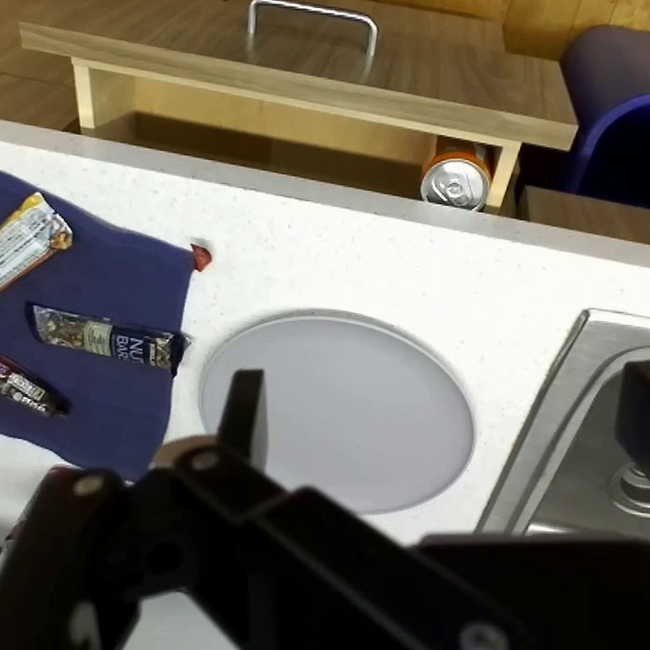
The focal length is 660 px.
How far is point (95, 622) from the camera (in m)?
0.09
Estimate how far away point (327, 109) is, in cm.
51.2
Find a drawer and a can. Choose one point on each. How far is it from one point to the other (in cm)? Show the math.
Drawer: at (10, 97), depth ≈ 65.9 cm
Can: at (455, 172), depth ≈ 52.4 cm
Difference across the image ≈ 43.0 cm
Depth difference = 65.9 - 52.4 = 13.5 cm
Straight-line distance = sqrt(difference across the image^2 + depth difference^2) = sqrt(43.0^2 + 13.5^2) = 45.1 cm
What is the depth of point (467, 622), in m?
0.07
